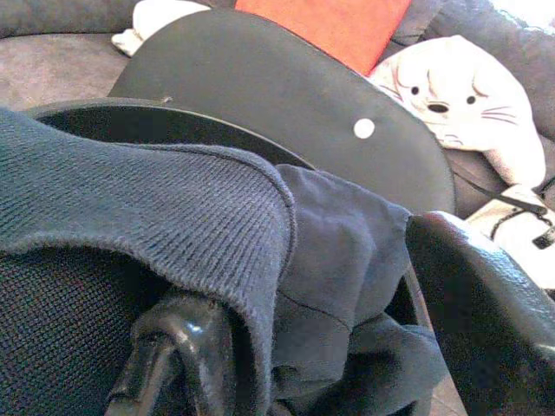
| real distance the spot at pixel column 396, row 356 to the spot at pixel column 372, row 393 (centimetres) | 2.3 |
| viewer distance to the spot at pixel column 543, row 266 (centimetres) | 74.3 |
| the spot at pixel column 372, row 393 camera distance (centimetres) | 18.7 |
| the spot at pixel column 157, row 237 distance from lens (centimetres) | 6.6 |
| viewer distance to the spot at pixel column 252, row 110 (centimetres) | 40.5 |
